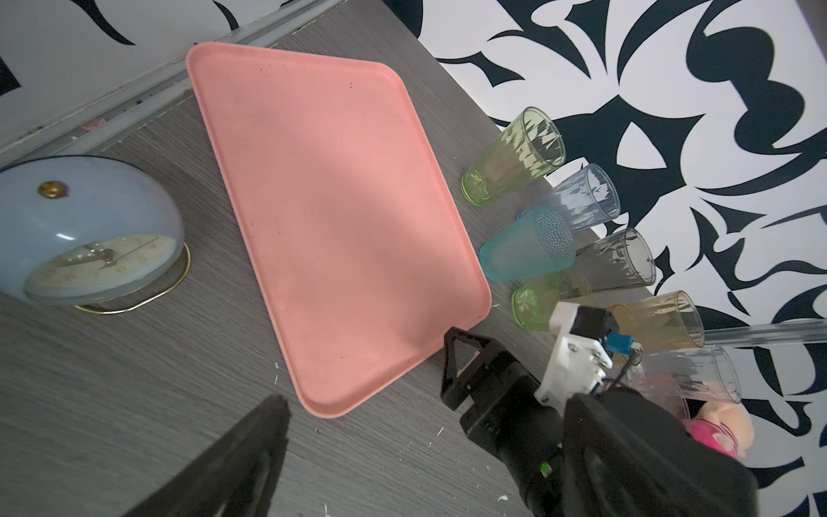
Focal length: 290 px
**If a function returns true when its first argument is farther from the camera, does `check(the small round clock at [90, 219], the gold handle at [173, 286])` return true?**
No

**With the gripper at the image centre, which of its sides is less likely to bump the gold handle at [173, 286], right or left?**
Right

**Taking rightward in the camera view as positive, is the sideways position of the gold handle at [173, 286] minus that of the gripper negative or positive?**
Negative

